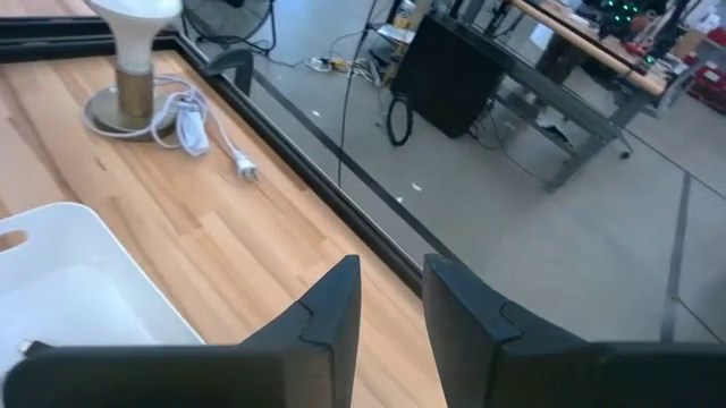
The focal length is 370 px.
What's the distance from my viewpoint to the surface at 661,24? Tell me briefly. The scene depth at the surface at 661,24 is 2.19 meters.
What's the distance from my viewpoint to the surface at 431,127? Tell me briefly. The scene depth at the surface at 431,127 is 2.49 meters.
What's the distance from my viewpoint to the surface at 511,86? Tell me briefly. The scene depth at the surface at 511,86 is 2.75 meters.
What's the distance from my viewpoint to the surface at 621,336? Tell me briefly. The scene depth at the surface at 621,336 is 1.82 meters.
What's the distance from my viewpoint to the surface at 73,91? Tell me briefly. The scene depth at the surface at 73,91 is 0.48 meters.
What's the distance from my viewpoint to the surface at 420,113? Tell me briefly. The scene depth at the surface at 420,113 is 2.55 meters.
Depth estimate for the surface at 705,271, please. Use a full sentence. In camera coordinates, the surface at 705,271 has a depth of 2.52 meters.
